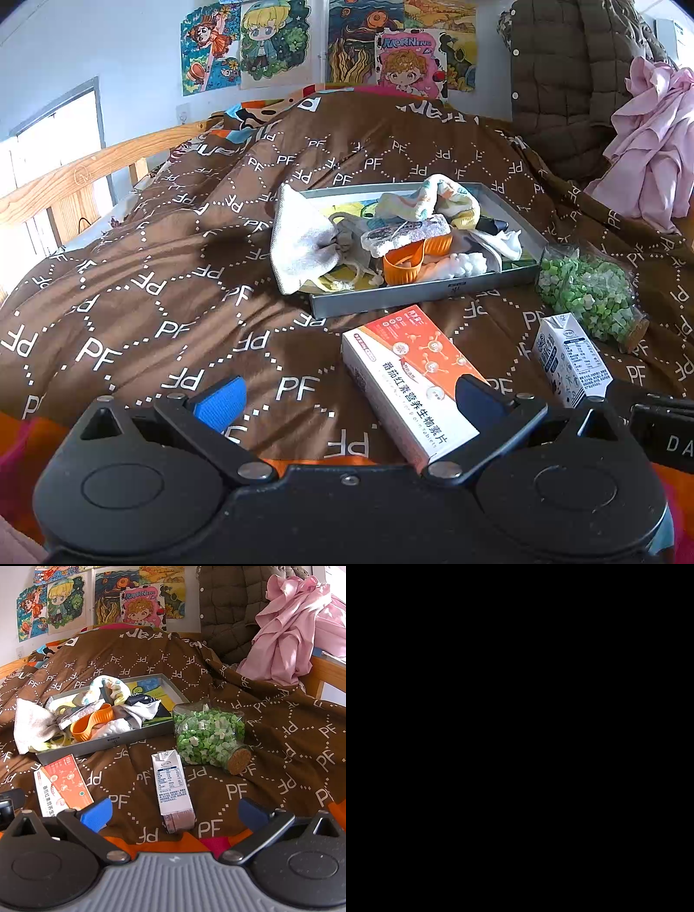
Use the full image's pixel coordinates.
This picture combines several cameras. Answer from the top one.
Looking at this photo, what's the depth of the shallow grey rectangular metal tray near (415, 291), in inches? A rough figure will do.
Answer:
14 in
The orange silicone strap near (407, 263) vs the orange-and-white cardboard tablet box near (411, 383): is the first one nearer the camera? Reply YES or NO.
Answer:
NO
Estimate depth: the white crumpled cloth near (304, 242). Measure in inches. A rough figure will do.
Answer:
14 in
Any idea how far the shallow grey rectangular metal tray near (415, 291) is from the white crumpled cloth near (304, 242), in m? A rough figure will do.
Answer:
0.14 m
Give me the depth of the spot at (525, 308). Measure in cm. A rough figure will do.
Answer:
36 cm
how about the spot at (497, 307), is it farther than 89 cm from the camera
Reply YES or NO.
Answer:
NO
